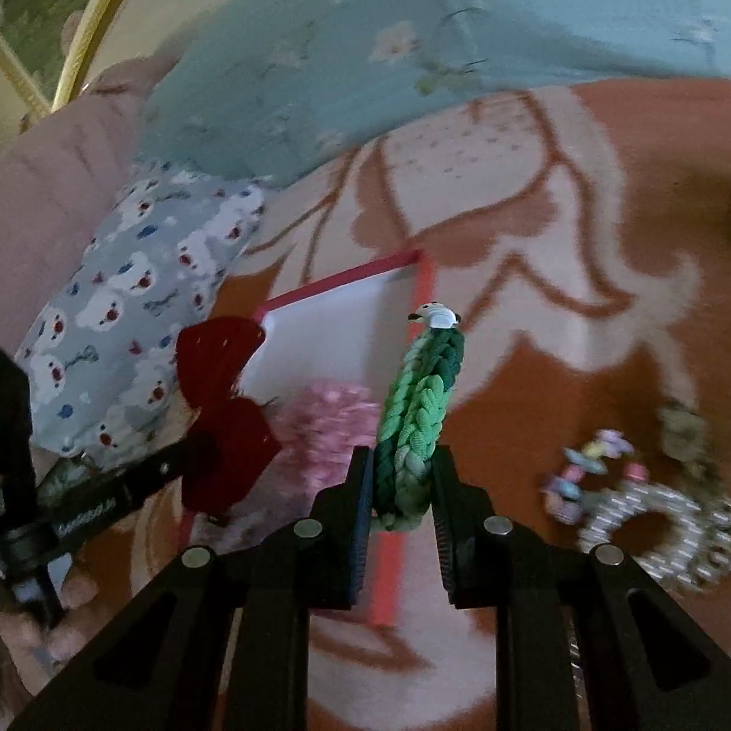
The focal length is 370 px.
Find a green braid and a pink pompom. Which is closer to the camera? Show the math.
Green braid: at (421, 418), depth ≈ 10.7 cm
Pink pompom: at (324, 430), depth ≈ 23.6 cm
Compare the depths: 10.7 < 23.6
Answer: green braid
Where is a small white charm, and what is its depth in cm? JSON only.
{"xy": [434, 315], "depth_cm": 14.0}
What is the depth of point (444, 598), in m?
0.175
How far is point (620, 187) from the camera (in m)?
0.255
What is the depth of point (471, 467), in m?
0.214
